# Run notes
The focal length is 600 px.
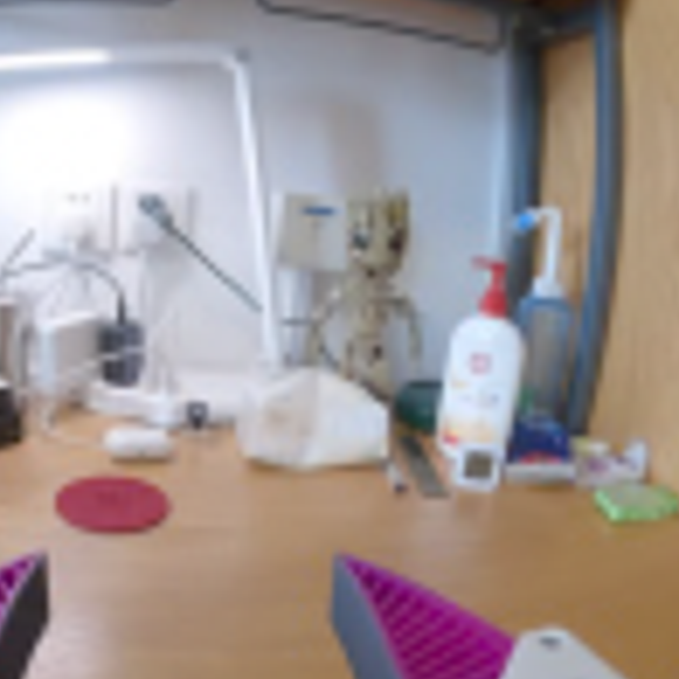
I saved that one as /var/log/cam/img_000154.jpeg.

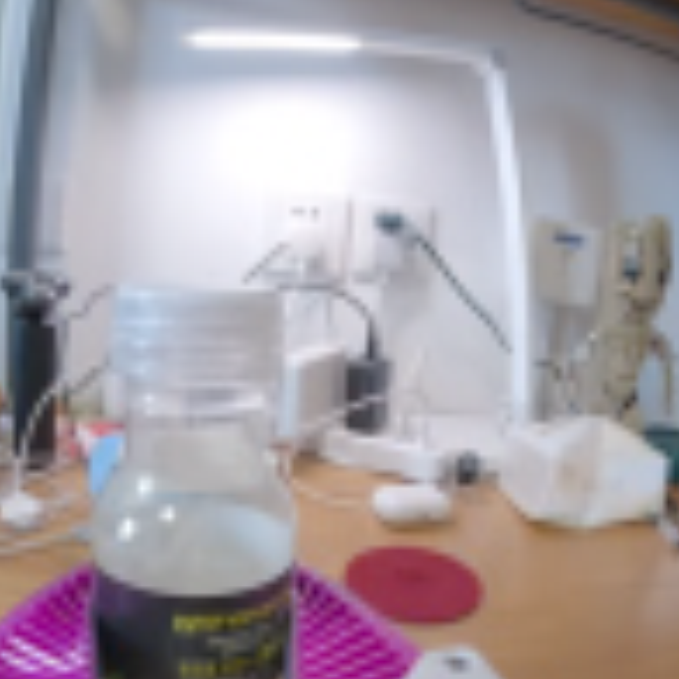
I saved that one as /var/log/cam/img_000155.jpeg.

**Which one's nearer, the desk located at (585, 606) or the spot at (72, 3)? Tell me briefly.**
The nearer one is the desk located at (585, 606).

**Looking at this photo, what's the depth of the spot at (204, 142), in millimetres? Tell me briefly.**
Approximately 596 millimetres.

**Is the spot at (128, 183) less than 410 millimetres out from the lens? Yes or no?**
no

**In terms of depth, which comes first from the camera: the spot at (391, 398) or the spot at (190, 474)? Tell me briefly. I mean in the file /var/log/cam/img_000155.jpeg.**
I'd say the spot at (190, 474).

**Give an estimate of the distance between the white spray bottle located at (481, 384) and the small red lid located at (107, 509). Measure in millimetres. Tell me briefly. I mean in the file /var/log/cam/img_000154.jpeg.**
I'd say 354 millimetres.

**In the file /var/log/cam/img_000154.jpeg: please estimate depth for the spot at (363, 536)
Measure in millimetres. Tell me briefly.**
Around 443 millimetres.

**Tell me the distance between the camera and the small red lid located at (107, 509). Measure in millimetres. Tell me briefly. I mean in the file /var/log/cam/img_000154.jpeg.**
Approximately 417 millimetres.

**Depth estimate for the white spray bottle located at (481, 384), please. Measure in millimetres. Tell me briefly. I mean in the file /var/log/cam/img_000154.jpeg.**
Roughly 571 millimetres from the viewpoint.

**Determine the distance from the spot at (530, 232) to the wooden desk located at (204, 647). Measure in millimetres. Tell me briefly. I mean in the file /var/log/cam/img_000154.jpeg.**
Roughly 649 millimetres.

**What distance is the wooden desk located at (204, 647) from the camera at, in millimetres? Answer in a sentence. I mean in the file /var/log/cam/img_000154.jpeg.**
The camera is 296 millimetres from the wooden desk located at (204, 647).

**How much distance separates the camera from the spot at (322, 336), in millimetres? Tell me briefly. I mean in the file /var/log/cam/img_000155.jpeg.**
It's roughly 630 millimetres from the lens.

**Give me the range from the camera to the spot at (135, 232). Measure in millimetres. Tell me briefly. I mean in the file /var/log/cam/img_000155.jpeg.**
Around 604 millimetres.

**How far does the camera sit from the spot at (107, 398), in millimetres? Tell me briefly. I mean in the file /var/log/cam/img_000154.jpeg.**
The spot at (107, 398) sits about 602 millimetres away.

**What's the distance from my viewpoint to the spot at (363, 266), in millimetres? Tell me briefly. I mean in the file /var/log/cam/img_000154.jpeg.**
I'd say 617 millimetres.

